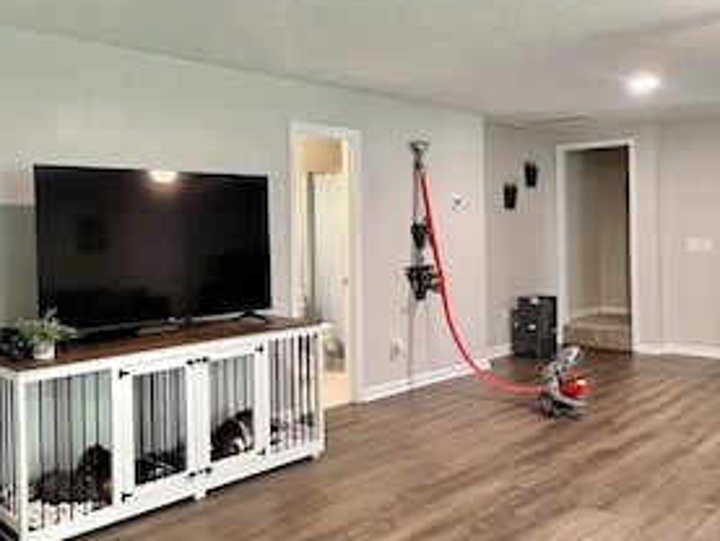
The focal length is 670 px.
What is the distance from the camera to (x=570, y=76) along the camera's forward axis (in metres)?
4.78

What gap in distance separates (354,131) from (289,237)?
1061 millimetres

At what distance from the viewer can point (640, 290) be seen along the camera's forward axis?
7404 mm

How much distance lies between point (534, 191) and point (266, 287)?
4.47m

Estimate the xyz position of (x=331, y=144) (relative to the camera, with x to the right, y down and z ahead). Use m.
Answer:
(-0.28, -1.13, 5.83)

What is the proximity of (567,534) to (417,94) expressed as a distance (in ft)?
11.2

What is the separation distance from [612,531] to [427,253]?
3.05 meters

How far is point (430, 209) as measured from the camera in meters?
5.79

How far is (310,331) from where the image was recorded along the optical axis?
4.05 m

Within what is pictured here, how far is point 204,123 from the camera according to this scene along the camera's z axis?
4.12 metres

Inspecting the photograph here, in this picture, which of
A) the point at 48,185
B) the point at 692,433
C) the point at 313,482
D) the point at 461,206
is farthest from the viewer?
the point at 461,206

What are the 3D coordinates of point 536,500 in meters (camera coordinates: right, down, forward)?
(0.85, 1.12, 3.47)

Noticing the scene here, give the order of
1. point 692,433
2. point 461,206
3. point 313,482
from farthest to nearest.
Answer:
point 461,206
point 692,433
point 313,482

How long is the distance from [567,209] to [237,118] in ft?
16.2

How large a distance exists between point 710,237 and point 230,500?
5.63m

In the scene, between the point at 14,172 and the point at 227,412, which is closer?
the point at 14,172

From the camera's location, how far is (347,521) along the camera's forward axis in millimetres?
3232

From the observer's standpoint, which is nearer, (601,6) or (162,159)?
(601,6)

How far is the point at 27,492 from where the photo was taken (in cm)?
283

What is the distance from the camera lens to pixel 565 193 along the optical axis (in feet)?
26.3

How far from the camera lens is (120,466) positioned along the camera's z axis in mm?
3117

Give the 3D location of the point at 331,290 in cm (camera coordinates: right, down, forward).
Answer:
(-29, 15, 593)

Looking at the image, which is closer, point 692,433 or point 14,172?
point 14,172
